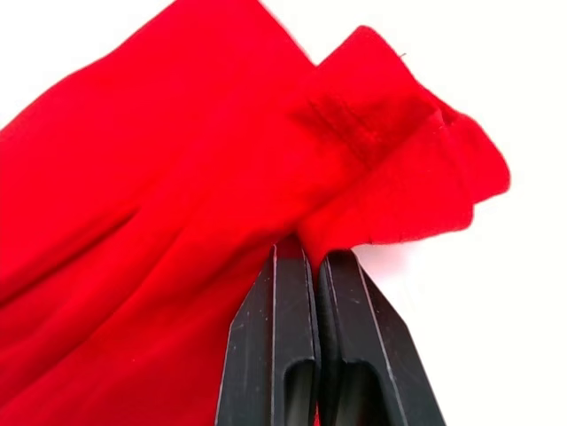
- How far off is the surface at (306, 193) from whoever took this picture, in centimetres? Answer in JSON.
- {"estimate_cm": 8.4}
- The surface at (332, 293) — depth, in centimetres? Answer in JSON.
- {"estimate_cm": 6.7}
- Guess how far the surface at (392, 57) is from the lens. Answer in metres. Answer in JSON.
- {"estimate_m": 0.076}
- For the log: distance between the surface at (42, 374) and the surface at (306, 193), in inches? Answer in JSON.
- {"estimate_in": 3.8}
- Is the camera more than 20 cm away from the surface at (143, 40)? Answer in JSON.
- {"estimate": false}
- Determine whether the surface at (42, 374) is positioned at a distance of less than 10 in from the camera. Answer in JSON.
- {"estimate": true}
